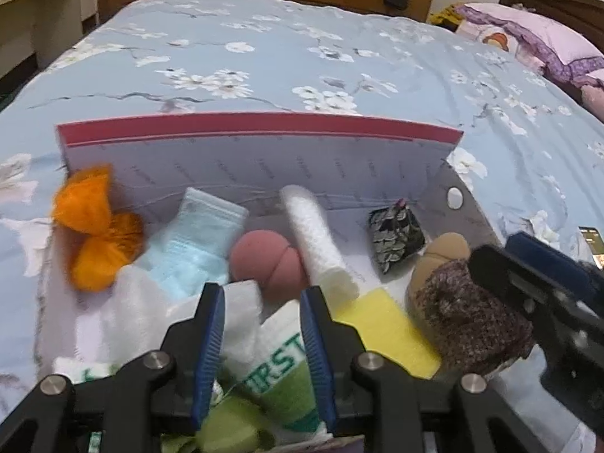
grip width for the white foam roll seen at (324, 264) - 2.0 cm
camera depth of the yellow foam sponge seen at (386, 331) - 17.7 cm
